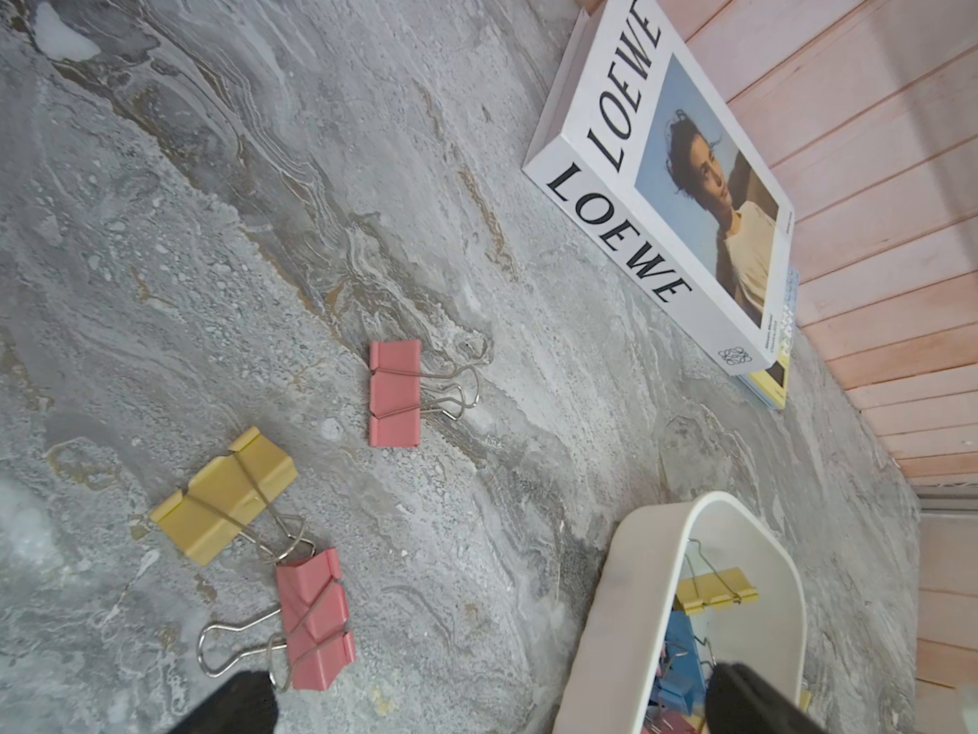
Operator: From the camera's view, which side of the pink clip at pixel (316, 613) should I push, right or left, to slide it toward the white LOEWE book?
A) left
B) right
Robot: A) left
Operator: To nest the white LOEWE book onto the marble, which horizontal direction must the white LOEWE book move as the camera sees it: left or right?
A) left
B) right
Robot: A) left
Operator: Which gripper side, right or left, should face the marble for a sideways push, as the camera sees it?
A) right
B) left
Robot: B) left
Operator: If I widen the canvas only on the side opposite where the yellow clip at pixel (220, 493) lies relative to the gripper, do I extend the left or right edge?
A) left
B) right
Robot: B) right
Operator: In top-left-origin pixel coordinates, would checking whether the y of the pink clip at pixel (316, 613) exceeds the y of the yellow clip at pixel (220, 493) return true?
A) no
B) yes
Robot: B) yes
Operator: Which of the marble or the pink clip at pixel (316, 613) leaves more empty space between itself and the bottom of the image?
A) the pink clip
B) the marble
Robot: B) the marble
